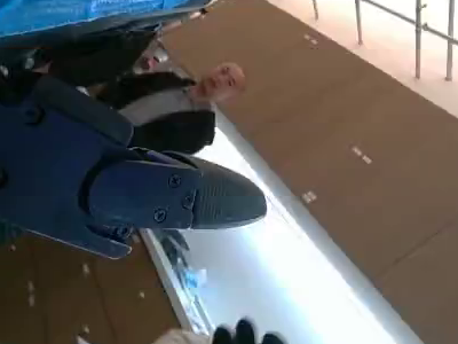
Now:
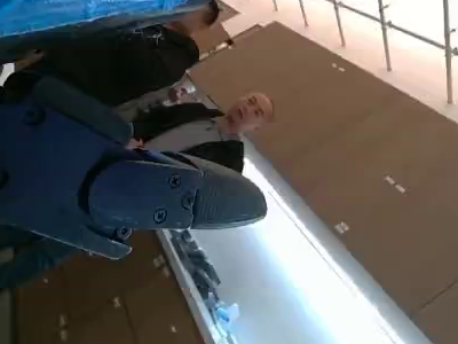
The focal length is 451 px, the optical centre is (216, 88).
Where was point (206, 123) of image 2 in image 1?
[178, 92]
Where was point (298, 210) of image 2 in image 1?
[267, 179]
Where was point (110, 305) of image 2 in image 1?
[80, 271]
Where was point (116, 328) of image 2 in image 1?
[84, 294]
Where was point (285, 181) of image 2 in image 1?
[255, 151]
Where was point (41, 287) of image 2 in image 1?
[9, 254]
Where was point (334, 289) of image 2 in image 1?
[300, 255]
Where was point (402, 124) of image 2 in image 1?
[371, 97]
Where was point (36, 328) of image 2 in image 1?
[3, 294]
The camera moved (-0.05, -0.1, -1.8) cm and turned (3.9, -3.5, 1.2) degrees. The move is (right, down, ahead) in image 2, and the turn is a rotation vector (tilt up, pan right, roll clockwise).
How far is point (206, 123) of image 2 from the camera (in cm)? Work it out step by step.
Same point in image 1: (178, 92)
Lens distortion: small
Corrected for the turn = (178, 92) rotated by (-3.9, 3.5, -1.2) degrees = (206, 123)
Parallax in x = 206 − 206 = 0 px, too small to triangulate
Depth ≈ 203.4 cm
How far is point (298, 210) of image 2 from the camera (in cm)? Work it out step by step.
Same point in image 1: (267, 179)
Lens distortion: small
Corrected for the turn = (267, 179) rotated by (-3.9, 3.5, -1.2) degrees = (298, 211)
Parallax in y = 211 − 210 = 1 px, too small to triangulate
Depth ≈ 228.6 cm
